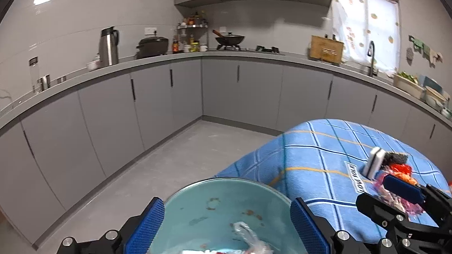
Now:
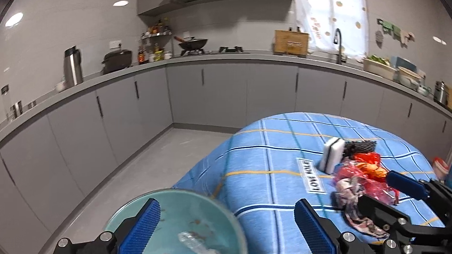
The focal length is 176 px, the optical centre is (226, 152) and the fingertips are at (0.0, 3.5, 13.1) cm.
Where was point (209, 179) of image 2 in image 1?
[263, 173]
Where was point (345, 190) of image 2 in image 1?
[387, 193]
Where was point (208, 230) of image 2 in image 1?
[260, 222]
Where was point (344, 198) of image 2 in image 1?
[386, 200]
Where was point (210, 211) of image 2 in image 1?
[271, 203]
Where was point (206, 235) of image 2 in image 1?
[254, 227]
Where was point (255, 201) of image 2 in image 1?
[317, 195]
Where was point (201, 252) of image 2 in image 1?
[253, 243]
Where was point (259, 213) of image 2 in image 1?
[321, 206]
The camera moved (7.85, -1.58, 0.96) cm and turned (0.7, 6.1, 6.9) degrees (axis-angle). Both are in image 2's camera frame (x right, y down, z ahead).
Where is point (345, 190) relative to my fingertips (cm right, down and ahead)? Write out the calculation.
Match in image 1: (387, 193)
Lens distortion: significant, but it mostly cancels in the depth
Corrected for the turn = (387, 193) rotated by (-0.7, -6.1, -6.9) degrees = (359, 175)
Disparity in y = 175 - 190 = -15 px
Pixels from centre = 175 - 152 = 23 px
Depth = (focal length * move down - pixels from centre * move ahead) / disparity = (176 * (-1.58) - 23 * 0.96) / (-15) = (-278.08 - 22.08) / (-15) = -300.16 / (-15) = 20.0 cm
Right of the camera: about 16.6 cm
Down from the camera: about 5.3 cm
From the fingertips = (right, down, depth) - fingertips = (16.6, 5.3, 20.0) - (0.0, 3.5, 13.1) = (16.6, 1.8, 6.9) cm
Between the fingers? no
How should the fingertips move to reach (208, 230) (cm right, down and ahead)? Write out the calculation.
Match in image 1: (260, 222)
Lens distortion: too large to triangulate
Depth: about 30.1 cm
Right of the camera: about -3.3 cm
Down from the camera: about 14.5 cm
From the fingertips = (right, down, depth) - fingertips = (-3.3, 14.5, 30.1) - (0.0, 3.5, 13.1) = (-3.3, 11.0, 17.0) cm
Between the fingers? no
